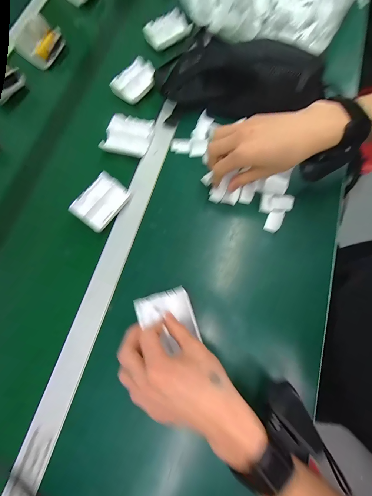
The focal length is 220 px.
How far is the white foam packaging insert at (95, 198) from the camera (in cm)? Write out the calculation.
Edge pixels: (118, 181), (82, 222)
Actual size ≈ 8.9 cm
Size in the image = √((118 − 82)² + (222 − 181)²) = 55 px
Distance = focal length × actual size / size in the image = 220 × 8.9 / 55 = 35.6 cm
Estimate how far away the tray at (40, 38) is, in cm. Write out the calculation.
Edge pixels: (23, 26), (59, 54)
Actual size ≈ 10.1 cm
Size in the image = √((59 − 23)² + (54 − 26)²) = 46 px
Distance = focal length × actual size / size in the image = 220 × 10.1 / 46 = 48.3 cm
